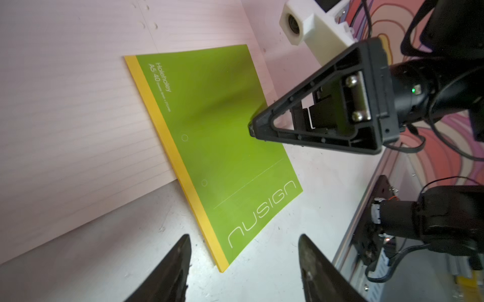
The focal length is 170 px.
- gripper right or left of the notebook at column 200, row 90?
(A) left
(B) right
- (B) right
- Which side of the notebook is the lined page on in the image, left or right?
(A) left
(B) right
- (A) left
- Which vertical direction in image space increases the gripper's clearance from the notebook?
(A) down
(B) up
- (A) down
- In the image, is the notebook up or down from the lined page?
(A) up
(B) down
- (A) up
